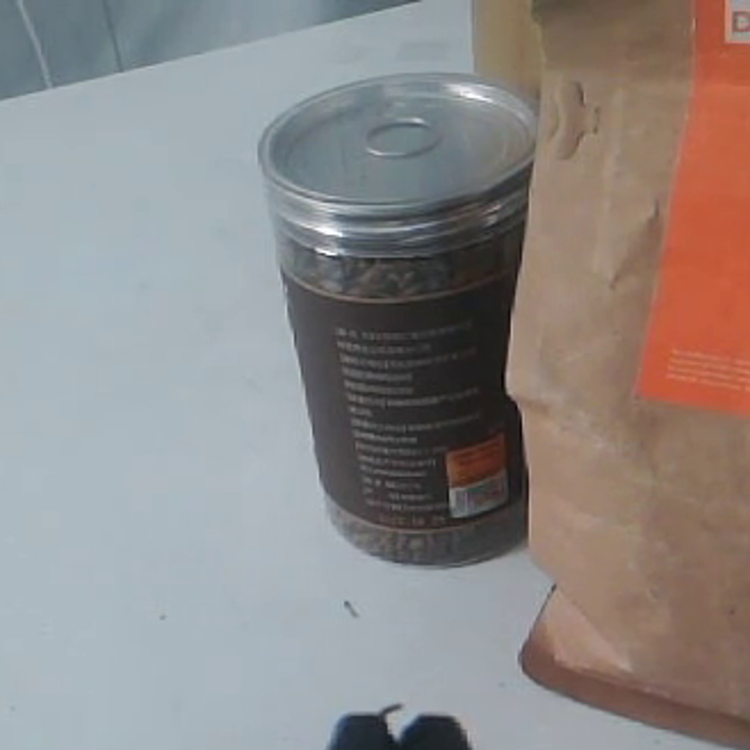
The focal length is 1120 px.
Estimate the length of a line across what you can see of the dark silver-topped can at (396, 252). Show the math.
Physical size ≈ 13.4 cm
Edge pixels: (396, 76), (396, 561)
Size in pixels = 561 - 76 = 485 px
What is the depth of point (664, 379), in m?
0.226
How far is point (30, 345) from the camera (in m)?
0.457
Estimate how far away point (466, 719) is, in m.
0.285
